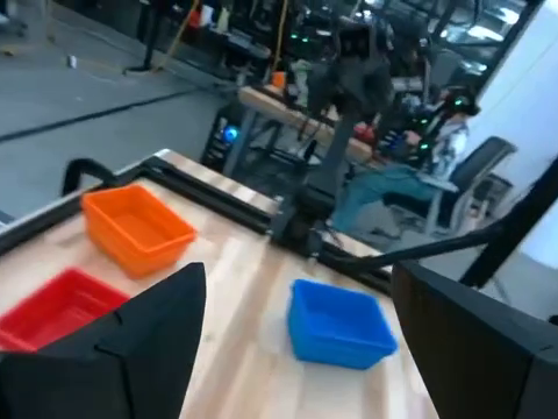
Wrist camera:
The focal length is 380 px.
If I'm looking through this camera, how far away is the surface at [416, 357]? Roughly 9.4 centimeters from the viewpoint.
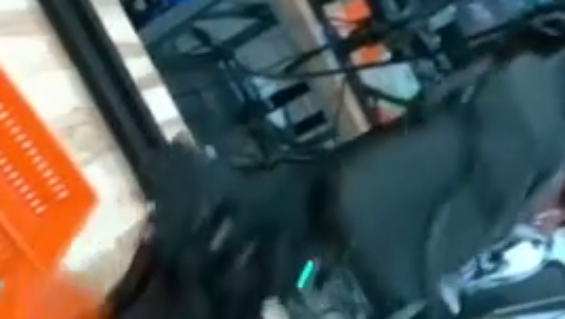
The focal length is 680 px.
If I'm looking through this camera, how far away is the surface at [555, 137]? Roughly 38.5 centimeters from the viewpoint.
